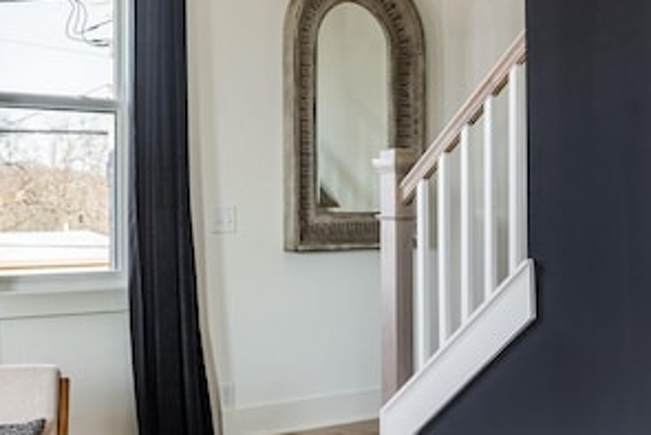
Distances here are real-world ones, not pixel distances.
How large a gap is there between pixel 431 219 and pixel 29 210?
65.1 inches

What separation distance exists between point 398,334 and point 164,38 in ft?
5.13

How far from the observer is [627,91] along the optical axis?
325 centimetres

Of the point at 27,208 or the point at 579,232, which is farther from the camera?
the point at 27,208

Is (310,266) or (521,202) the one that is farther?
(310,266)

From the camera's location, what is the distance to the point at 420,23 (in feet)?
18.5

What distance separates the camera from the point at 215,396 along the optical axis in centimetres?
498

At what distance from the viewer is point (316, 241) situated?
5.24m

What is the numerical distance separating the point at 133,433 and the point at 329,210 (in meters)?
1.34

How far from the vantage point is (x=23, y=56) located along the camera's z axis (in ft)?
15.0

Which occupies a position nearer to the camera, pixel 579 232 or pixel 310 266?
pixel 579 232

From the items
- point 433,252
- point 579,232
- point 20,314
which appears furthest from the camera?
point 433,252

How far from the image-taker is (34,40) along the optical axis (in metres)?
4.59

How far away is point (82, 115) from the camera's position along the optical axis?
4.71 meters

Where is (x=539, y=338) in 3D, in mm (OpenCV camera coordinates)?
(684, 389, 3559)

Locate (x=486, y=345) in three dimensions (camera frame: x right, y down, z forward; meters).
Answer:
(0.54, 0.43, 3.75)

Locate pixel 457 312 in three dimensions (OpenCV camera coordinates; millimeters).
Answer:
(570, 408, 4819)

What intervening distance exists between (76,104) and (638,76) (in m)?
2.41

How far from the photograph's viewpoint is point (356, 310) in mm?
5430

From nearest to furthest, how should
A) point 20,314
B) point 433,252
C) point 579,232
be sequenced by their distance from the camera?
point 579,232 → point 20,314 → point 433,252

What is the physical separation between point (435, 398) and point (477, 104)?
104cm

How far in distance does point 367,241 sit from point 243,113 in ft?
2.91

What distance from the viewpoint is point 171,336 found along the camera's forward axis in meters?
4.68
